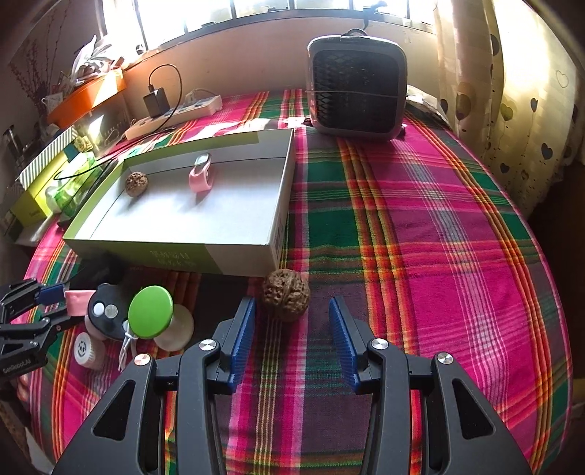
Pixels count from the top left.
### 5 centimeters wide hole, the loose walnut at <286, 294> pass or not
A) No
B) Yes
B)

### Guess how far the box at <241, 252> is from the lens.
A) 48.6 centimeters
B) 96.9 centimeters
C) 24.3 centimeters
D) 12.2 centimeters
D)

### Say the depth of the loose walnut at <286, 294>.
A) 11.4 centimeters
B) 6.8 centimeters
A)

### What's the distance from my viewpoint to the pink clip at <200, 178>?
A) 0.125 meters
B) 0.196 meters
B)

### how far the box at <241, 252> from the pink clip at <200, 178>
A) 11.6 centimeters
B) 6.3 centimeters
A)

